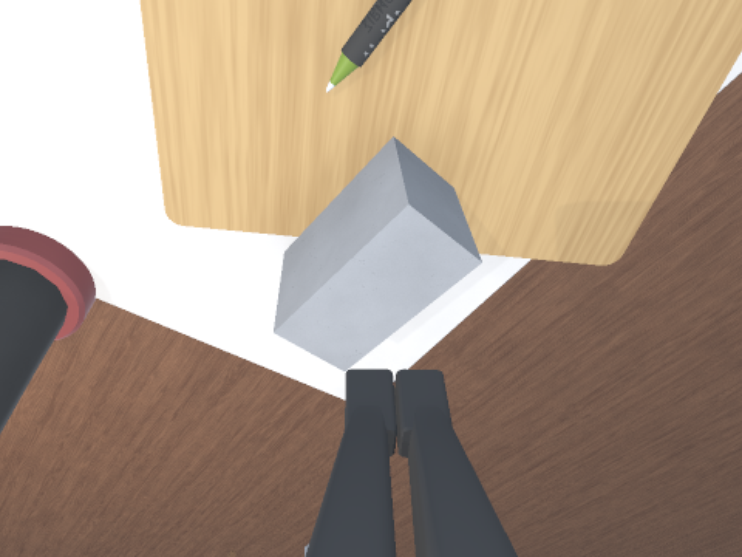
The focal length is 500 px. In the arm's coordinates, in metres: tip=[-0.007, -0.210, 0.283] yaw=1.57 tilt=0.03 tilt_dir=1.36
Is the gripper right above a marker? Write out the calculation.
Marker: at (367, 37)
Where the gripper would land: (359, 82)
Error right in the picture ≈ 0.003 m
Error up in the picture ≈ 0.026 m
Picture right, in the arm's axes = (cos(yaw), sin(yaw)) = (cos(1.57), sin(1.57)) = (0.001, 1.000)
Picture up, in the arm's axes = (-sin(yaw), cos(yaw)) = (-1.000, 0.001)
Move = error right · picture right + error up · picture up = 0.003 · (0.001, 1.000) + 0.026 · (-1.000, 0.001) = (-0.026, 0.003) m
New position = tip + move = (-0.007, -0.210) + (-0.026, 0.003) = (-0.033, -0.207) m
Length of the move = √((-0.026)² + 0.003²) = 0.026 m
Lined up (within 0.02 m)? 0.026 ≥ 0.02, so no
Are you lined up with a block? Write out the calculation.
Block: at (373, 259)
Where the gripper would land: (359, 82)
Error right in the picture ≈ 0.005 m
Error up in the picture ≈ -0.063 m
Picture right, in the arm's axes = (cos(yaw), sin(yaw)) = (cos(1.57), sin(1.57)) = (0.001, 1.000)
Picture up, in the arm's axes = (-sin(yaw), cos(yaw)) = (-1.000, 0.001)
Move = error right · picture right + error up · picture up = 0.005 · (0.001, 1.000) + (-0.063) · (-1.000, 0.001) = (0.063, 0.005) m
New position = tip + move = (-0.007, -0.210) + (0.063, 0.005) = (0.056, -0.205) m
Length of the move = √(0.063² + 0.005²) = 0.063 m
Lined up (within 0.02 m)? 0.063 ≥ 0.02, so no
